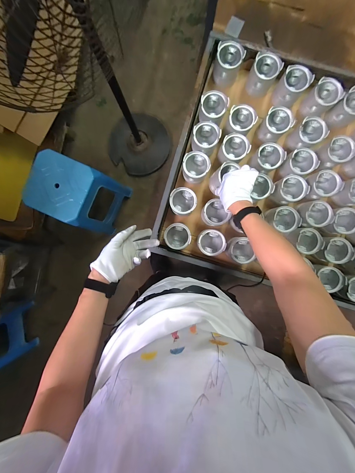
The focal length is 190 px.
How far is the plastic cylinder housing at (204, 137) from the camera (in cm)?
62.9
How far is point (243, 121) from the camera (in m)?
0.590
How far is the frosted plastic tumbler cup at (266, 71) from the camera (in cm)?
63.1
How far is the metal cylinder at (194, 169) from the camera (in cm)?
63.4
